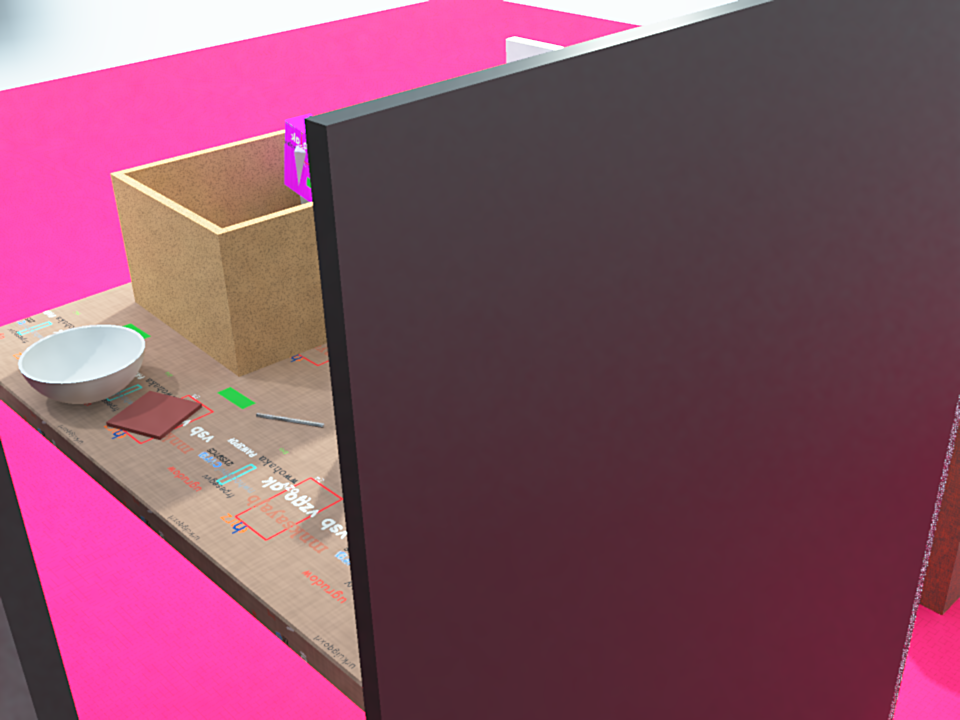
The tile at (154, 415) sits 1.15 meters from the camera.
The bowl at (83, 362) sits 1.24 meters from the camera.
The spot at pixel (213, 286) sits 1.19 meters from the camera.
